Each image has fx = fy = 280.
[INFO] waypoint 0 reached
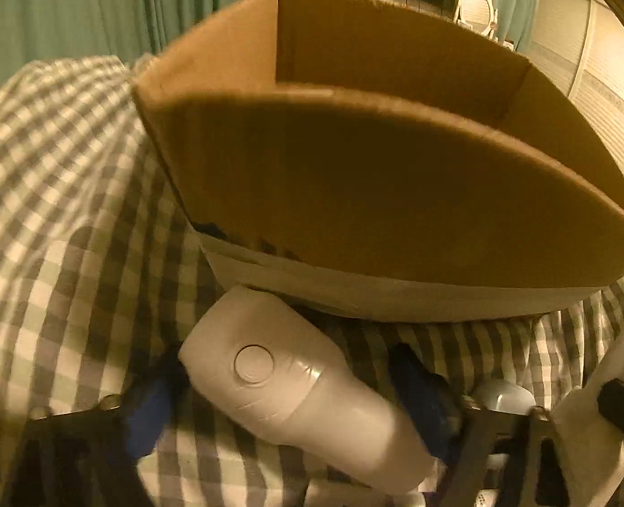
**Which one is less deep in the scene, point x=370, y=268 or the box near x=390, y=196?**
the box near x=390, y=196

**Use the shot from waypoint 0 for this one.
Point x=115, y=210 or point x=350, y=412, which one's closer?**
point x=350, y=412

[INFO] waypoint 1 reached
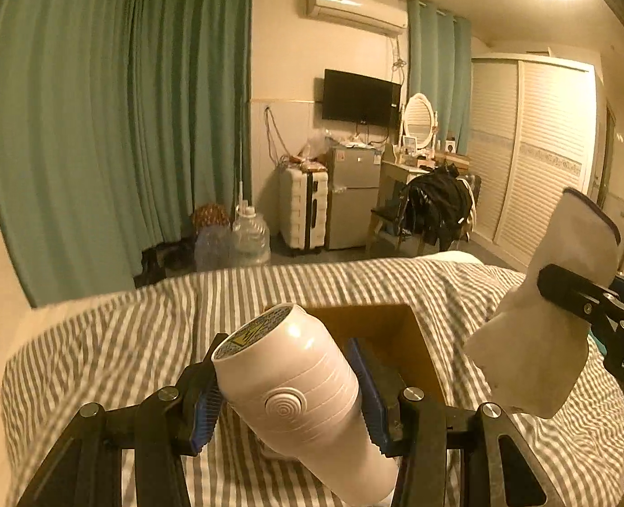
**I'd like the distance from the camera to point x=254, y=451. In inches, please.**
11.6 inches

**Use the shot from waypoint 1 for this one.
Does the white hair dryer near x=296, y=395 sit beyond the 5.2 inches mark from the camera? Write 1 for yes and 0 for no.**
0

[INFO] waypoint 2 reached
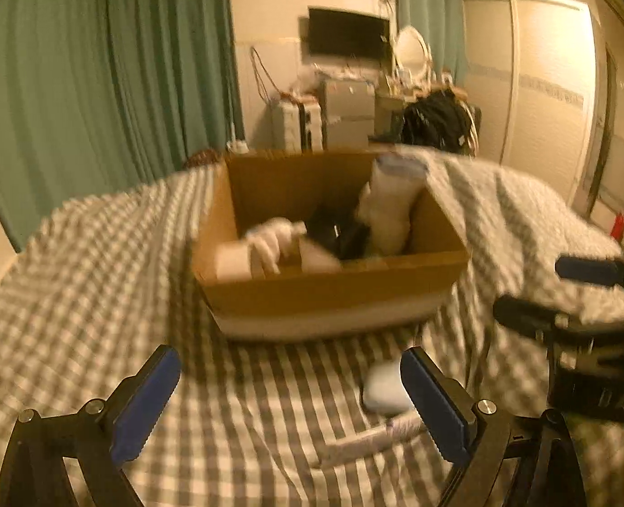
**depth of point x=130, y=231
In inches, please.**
11.8 inches

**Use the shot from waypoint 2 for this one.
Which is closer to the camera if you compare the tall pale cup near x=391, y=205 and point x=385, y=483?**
point x=385, y=483

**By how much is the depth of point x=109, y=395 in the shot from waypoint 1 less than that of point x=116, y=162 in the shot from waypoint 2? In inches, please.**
47.8 inches

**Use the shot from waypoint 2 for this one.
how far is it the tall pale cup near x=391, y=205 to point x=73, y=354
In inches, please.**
13.2 inches

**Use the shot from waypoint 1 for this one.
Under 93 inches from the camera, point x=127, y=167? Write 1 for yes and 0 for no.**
1

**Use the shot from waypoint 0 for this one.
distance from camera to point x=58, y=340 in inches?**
2.5 inches

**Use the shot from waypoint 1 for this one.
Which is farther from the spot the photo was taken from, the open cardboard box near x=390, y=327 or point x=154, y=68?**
point x=154, y=68

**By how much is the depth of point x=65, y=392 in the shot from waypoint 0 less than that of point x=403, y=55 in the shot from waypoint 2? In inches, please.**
74.3 inches

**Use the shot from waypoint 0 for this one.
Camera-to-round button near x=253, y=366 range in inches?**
2.8 inches

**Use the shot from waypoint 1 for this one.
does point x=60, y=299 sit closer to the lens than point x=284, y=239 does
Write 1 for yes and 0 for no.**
1

